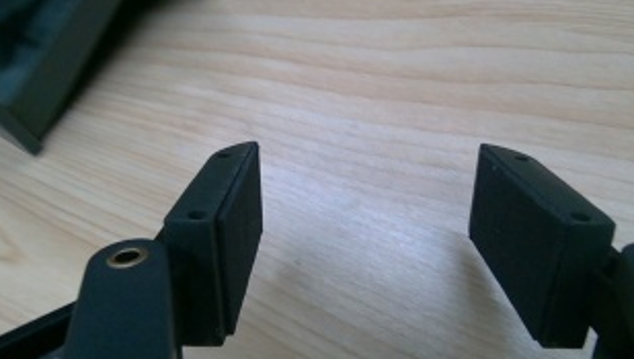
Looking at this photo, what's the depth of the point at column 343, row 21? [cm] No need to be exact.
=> 16 cm.
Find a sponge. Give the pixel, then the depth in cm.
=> No sponge in view.
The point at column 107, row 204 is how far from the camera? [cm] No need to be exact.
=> 13 cm.
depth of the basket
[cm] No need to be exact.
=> 14 cm.
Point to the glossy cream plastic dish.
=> No glossy cream plastic dish in view.
